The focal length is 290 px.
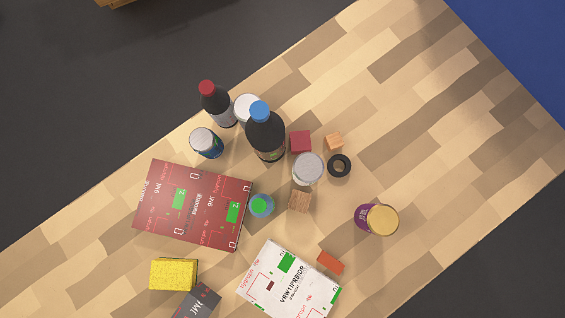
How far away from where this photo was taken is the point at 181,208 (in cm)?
67.1

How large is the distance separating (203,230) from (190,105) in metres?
0.952

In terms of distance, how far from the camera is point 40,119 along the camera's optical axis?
4.786ft

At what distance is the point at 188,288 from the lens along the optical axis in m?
0.641

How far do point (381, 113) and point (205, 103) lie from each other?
437 mm

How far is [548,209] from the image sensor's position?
4.446ft

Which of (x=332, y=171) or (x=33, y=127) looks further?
(x=33, y=127)

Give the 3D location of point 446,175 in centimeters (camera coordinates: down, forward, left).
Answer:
(4.0, 70.9, -40.4)

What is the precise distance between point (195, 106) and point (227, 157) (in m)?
0.837

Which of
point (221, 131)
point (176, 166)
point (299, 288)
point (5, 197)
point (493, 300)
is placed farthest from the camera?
point (5, 197)

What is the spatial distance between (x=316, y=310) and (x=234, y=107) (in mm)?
479

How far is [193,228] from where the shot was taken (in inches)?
26.15

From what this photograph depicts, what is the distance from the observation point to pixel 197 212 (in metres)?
0.669

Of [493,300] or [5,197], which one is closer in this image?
[493,300]

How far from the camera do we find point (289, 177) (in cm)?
71.4

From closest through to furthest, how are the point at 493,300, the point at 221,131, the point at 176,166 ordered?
the point at 176,166, the point at 221,131, the point at 493,300

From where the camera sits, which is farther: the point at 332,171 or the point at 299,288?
the point at 332,171

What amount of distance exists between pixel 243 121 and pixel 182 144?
0.692ft

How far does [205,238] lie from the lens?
2.166 ft

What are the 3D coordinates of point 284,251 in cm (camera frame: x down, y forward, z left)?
(21.1, 65.5, -0.5)

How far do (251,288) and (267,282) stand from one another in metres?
0.039

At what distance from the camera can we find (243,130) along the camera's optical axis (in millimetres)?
734

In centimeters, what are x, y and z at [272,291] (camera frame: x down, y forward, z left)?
(29.5, 64.2, 2.2)
